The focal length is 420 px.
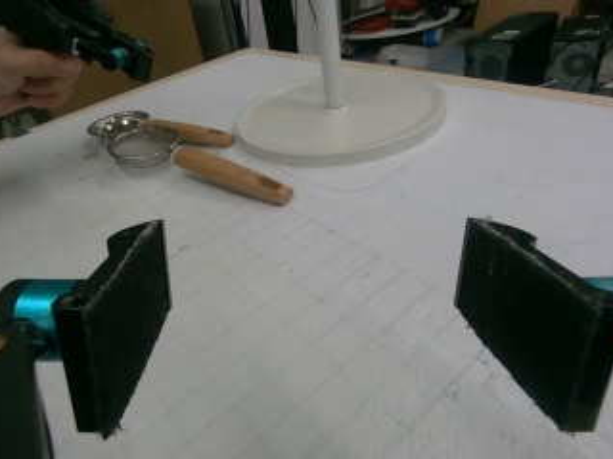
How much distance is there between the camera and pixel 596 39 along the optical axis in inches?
54.61

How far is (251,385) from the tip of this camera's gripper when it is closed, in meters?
0.107

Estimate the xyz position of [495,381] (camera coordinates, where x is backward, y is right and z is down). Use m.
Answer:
(-0.182, 0.079, 0.064)

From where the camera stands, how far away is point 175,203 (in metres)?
0.334

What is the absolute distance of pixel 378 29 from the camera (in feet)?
8.956

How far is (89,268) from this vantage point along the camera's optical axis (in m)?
0.279

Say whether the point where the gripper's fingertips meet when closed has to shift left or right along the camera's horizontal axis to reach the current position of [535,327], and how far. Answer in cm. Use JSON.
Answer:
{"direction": "right", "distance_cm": 4.3}

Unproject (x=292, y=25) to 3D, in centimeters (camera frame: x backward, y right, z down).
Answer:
(-152.8, -5.6, -75.2)

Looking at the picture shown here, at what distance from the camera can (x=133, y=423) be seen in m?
0.183

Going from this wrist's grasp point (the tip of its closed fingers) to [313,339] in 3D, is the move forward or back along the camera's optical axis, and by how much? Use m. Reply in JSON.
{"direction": "forward", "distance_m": 0.097}

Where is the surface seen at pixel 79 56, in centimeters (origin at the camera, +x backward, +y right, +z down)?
(-31.5, -18.0, -13.8)

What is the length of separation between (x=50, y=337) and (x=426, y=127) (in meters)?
0.343

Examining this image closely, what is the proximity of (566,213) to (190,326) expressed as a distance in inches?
9.12

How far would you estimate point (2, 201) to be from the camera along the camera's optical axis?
0.382 metres

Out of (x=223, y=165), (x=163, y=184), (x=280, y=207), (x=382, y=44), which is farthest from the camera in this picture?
(x=382, y=44)

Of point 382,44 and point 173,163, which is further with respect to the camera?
point 382,44

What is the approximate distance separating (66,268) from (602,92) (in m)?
1.883

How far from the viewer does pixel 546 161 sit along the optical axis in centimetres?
31.2

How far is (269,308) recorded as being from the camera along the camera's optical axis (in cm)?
23.0

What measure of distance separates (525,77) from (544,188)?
1524 mm

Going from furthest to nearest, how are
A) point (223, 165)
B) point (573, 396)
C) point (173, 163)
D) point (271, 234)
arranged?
point (173, 163) > point (223, 165) > point (271, 234) > point (573, 396)

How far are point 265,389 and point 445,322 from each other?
9.3 cm

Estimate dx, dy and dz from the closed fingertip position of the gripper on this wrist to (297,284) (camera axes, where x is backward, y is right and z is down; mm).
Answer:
(-130, -4, 25)

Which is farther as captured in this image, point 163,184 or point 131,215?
point 163,184

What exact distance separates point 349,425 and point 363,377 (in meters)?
0.023

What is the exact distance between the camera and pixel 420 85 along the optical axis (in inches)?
17.10

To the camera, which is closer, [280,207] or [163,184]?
[280,207]
